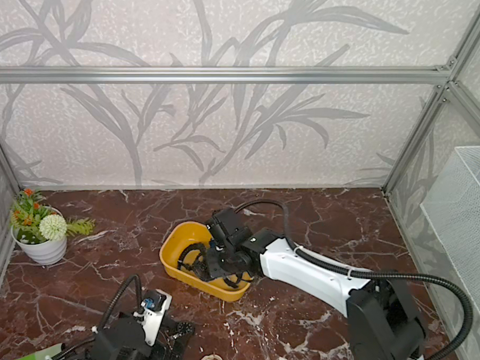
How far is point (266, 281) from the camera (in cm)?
102.5
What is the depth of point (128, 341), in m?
0.575
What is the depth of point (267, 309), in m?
0.968
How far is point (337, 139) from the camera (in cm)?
114.8
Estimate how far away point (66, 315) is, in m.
0.967
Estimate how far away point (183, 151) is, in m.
1.171
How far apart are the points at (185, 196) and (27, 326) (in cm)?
57.4
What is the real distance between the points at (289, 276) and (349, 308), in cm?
12.8
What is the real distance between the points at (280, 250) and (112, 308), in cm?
28.9
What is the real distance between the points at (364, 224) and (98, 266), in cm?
77.3
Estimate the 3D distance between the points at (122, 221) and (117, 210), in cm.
5.6
